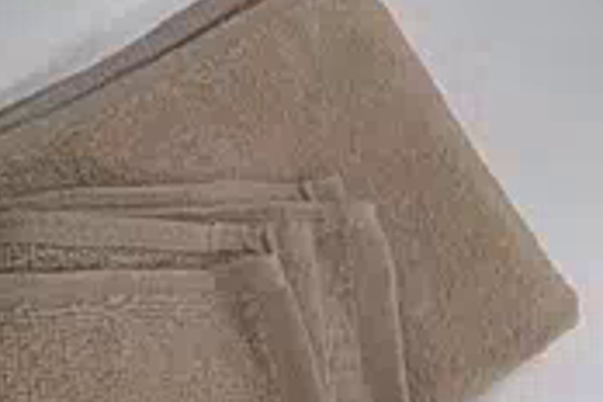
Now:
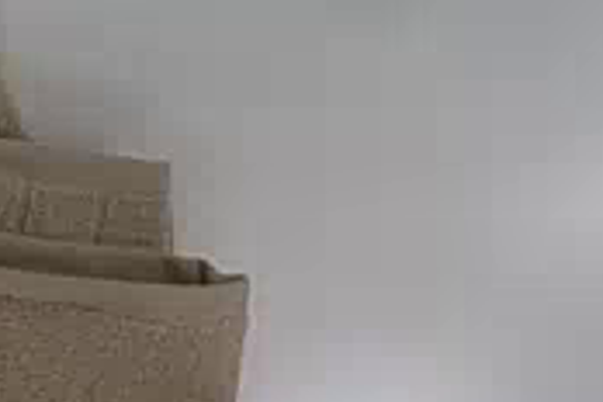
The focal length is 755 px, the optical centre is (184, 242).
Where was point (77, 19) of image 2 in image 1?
[549, 161]
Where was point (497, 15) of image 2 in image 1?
out of view
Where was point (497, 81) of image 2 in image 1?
out of view
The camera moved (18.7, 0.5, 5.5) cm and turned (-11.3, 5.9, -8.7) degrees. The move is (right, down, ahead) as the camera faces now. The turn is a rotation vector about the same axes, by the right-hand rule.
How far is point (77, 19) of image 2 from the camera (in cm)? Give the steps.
Match in image 1: (549, 161)
Lens distortion: small
With the camera's turn undone = (549, 161) rotated by (11.3, -5.9, 8.7) degrees = (487, 64)
Parallax in x = 487 - 77 = 410 px
Pixels from centre = 487 - 184 = 303 px
Depth = (focal length · move right - pixels from centre · move ahead) / parallax = (755 · 18.7 - 303 · 5.5) / 410 = (14118.5 - 1666.5) / 410 = 12452 / 410 = 30.4 cm
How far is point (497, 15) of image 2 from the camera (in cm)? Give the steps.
Match in image 1: out of view, so can't triangulate
Depth by eye ≈ 43.3 cm
